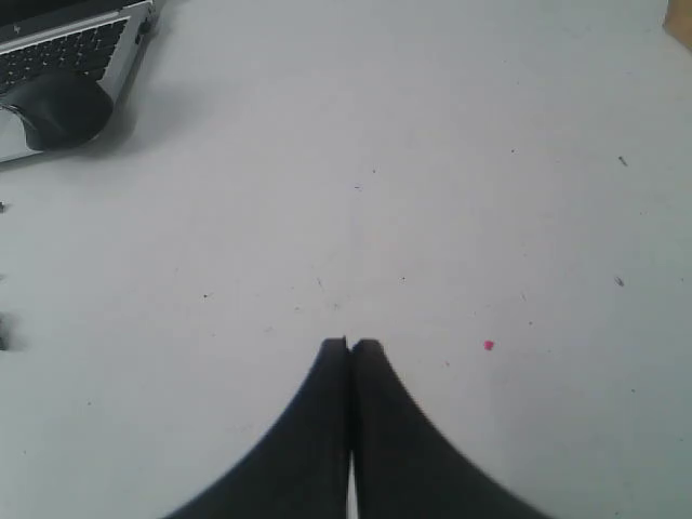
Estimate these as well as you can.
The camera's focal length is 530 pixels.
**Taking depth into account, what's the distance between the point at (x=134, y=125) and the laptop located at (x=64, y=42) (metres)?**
Straight line: 0.175 metres.

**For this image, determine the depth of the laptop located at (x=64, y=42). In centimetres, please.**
52.7 centimetres.

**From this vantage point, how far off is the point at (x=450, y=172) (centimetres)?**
Close to 30.9 centimetres.

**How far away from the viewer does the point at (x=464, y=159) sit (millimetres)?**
Somewhere near 313 millimetres.

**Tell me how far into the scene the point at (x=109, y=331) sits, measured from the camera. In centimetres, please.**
Somewhere near 29.3 centimetres.

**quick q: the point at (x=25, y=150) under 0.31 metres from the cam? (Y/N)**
N.

